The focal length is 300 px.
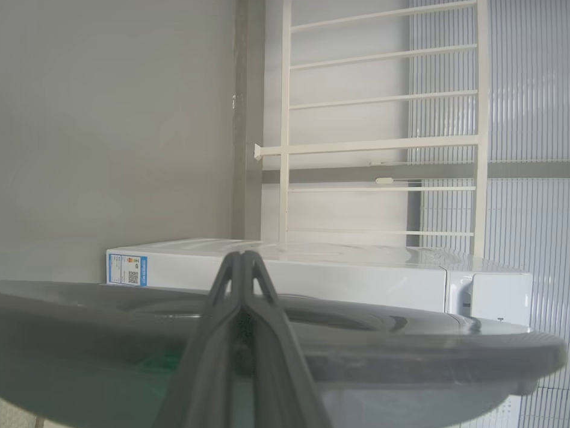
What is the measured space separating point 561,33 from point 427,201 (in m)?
0.96

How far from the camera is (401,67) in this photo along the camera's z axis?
142.9 cm

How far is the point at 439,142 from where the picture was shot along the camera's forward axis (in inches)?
52.67

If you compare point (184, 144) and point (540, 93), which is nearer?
point (184, 144)

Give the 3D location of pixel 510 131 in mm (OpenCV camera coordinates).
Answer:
(1024, -373, 1445)

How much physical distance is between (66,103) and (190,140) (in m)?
0.55

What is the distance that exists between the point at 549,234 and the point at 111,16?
1.85 m

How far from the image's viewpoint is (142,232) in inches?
31.97

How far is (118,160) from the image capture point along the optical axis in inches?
28.77

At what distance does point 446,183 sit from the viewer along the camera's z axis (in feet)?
4.57

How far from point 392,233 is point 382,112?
0.57 meters

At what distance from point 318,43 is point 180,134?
89.5 centimetres

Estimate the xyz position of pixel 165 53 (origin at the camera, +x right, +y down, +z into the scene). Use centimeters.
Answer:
(-39.6, -53.7, 96.4)

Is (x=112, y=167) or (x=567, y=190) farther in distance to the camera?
(x=567, y=190)

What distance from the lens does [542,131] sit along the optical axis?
1.42 metres

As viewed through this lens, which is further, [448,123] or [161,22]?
[448,123]

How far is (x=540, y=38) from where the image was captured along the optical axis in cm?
143.1

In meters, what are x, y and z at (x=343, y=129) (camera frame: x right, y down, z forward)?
(0.278, -0.401, 1.474)

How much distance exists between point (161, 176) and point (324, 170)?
84.0 cm

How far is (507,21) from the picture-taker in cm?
146.1

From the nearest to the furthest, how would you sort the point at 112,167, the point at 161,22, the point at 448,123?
the point at 112,167, the point at 161,22, the point at 448,123

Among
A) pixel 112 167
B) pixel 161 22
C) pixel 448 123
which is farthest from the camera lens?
pixel 448 123

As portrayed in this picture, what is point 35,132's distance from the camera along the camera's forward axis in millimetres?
512
